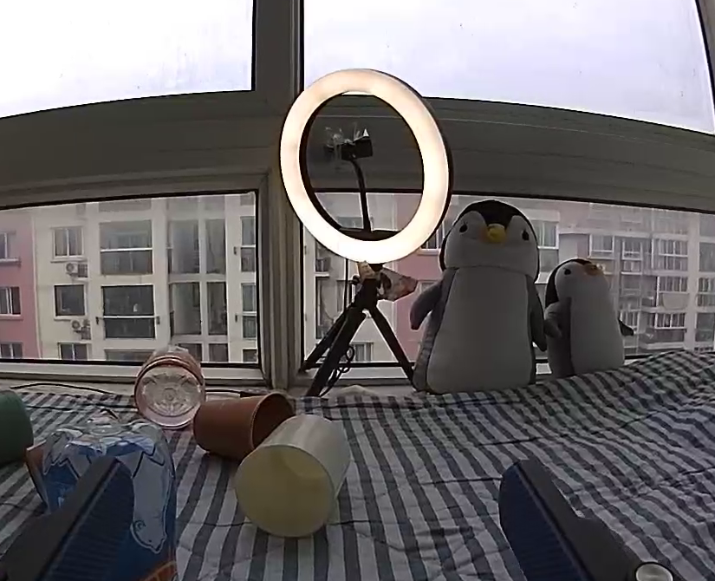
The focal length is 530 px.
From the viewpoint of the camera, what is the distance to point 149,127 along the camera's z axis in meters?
0.77

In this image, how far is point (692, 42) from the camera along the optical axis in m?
0.89

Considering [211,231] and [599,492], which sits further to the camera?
[211,231]

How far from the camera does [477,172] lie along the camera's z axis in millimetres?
804

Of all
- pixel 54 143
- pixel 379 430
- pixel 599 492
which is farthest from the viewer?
pixel 54 143

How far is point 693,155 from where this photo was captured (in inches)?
32.65

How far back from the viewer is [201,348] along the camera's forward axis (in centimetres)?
87.1

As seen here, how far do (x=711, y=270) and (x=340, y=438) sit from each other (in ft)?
2.99

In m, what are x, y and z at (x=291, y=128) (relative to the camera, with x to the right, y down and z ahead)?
(-0.088, -0.225, 0.715)

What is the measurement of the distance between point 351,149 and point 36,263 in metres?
0.59

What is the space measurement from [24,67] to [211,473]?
0.79 metres

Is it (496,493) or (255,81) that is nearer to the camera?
(496,493)

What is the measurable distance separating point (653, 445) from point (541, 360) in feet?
1.07

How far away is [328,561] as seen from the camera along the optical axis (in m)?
0.33

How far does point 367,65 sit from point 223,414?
62.8 cm

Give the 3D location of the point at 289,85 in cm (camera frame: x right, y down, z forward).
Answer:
(-10.2, -32.0, 78.6)

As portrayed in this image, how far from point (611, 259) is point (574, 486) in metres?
0.60

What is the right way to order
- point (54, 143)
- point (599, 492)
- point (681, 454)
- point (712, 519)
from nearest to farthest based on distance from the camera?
point (712, 519) → point (599, 492) → point (681, 454) → point (54, 143)

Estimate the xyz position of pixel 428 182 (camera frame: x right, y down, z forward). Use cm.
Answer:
(8.5, -12.8, 62.4)

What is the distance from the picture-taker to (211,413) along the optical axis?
1.642 ft

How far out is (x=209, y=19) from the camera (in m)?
0.78

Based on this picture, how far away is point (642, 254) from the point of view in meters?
0.91

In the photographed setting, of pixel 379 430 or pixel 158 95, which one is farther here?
pixel 158 95
